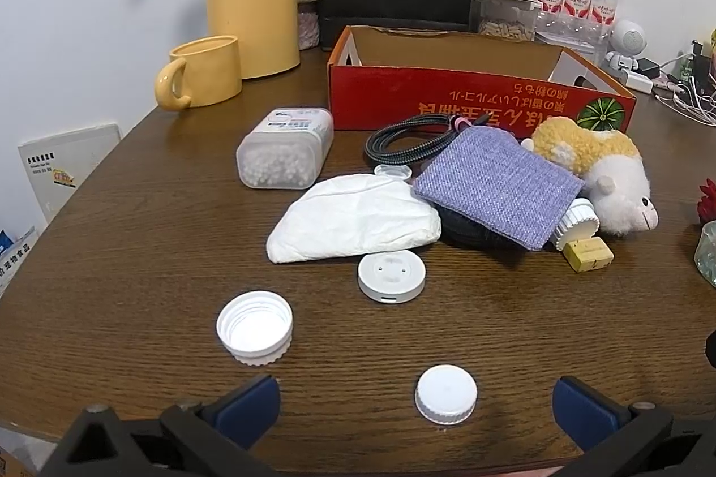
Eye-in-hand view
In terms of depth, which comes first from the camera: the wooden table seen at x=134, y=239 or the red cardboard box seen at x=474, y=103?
Going with the wooden table.

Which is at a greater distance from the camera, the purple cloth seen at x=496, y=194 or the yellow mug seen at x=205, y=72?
the yellow mug

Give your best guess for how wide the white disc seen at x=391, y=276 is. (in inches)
About 1.6 inches.

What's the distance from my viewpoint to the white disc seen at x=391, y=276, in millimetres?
It's 247 millimetres away.

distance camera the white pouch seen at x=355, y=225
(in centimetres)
Around 26.7 centimetres.

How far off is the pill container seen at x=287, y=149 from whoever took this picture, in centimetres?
I'd say 30.0 centimetres.

